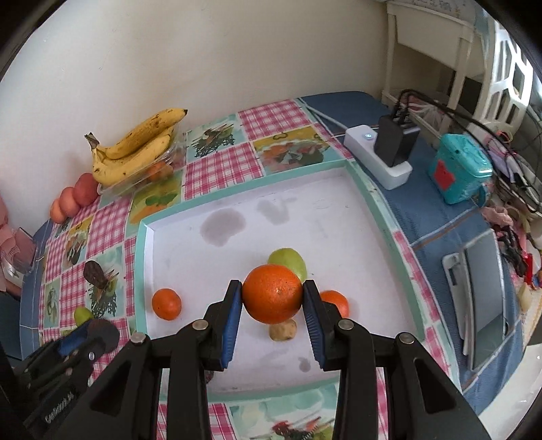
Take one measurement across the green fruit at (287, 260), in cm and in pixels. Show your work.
Actual span ≈ 3.6 cm
Edge pixels: (273, 252), (306, 271)
Span in pixels = √((306 - 273)² + (271 - 252)²) = 38 px
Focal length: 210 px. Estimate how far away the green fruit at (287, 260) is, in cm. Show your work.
Depth = focal length × actual span / span in pixels = 210 × 3.6 / 38 = 19.9 cm
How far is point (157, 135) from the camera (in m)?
0.299
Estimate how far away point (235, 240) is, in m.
0.241
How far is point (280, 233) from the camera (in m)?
0.238
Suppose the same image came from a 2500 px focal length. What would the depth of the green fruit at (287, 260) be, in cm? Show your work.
Depth = focal length × actual span / span in pixels = 2500 × 3.6 / 38 = 236.8 cm
